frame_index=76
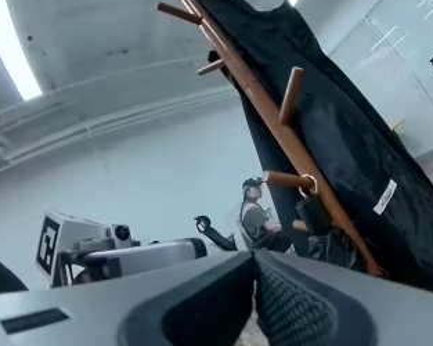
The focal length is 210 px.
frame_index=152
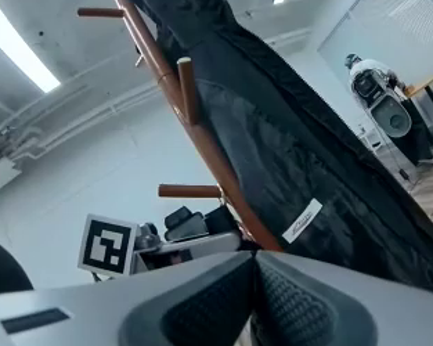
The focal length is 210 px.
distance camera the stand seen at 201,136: 0.30 metres.
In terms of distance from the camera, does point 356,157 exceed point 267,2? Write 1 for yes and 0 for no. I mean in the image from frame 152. 0
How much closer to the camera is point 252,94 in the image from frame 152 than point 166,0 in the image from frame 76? 2.12 metres.
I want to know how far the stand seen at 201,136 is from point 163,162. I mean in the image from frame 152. 2.91 metres.
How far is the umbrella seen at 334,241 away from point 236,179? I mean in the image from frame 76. 3.08 metres.
